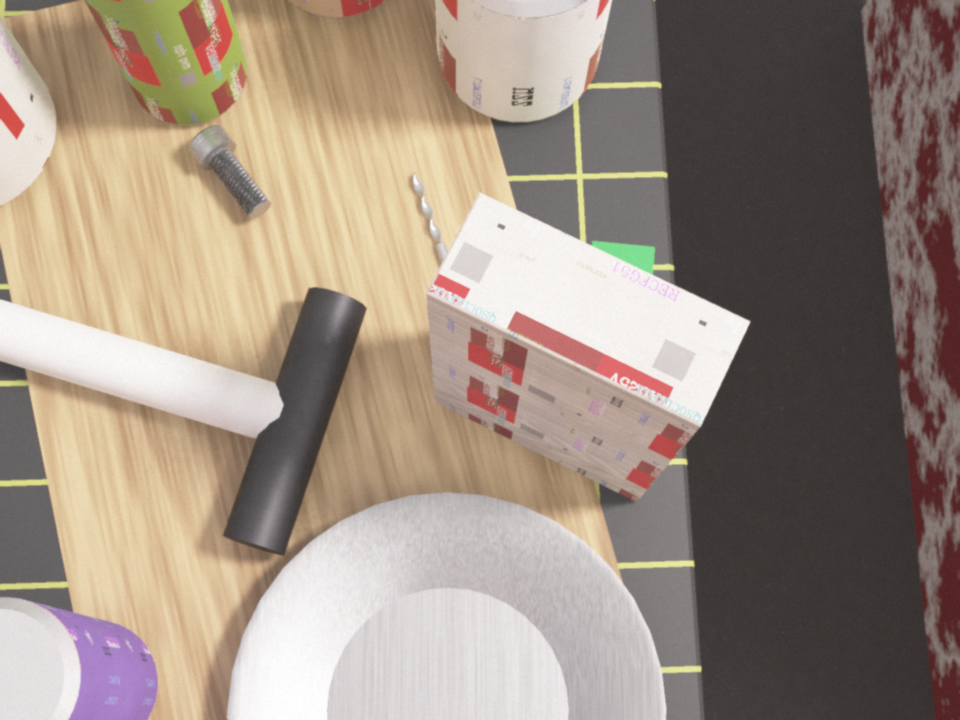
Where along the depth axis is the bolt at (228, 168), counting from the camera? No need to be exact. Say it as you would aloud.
Sixty-four centimetres.
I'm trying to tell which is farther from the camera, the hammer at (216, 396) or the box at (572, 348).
The hammer.
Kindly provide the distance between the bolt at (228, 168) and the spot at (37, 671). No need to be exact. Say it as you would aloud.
Twenty-five centimetres.
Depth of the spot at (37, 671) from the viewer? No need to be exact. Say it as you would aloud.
Forty-seven centimetres.
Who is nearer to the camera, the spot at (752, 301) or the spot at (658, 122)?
The spot at (658, 122).
